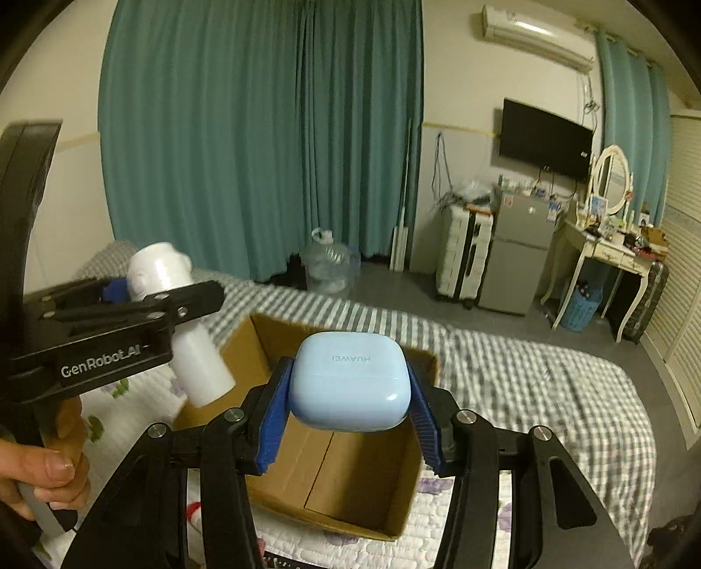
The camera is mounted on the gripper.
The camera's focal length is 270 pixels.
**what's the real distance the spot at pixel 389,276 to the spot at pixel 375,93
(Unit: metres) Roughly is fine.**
1.4 m

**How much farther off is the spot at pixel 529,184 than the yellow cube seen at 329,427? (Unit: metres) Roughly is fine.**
not in frame

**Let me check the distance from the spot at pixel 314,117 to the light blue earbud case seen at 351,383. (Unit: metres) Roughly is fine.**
2.2 m

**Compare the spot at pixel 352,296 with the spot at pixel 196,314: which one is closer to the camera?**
the spot at pixel 196,314

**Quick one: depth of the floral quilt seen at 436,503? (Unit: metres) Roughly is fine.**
0.2 m

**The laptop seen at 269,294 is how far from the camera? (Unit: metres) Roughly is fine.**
no laptop in view

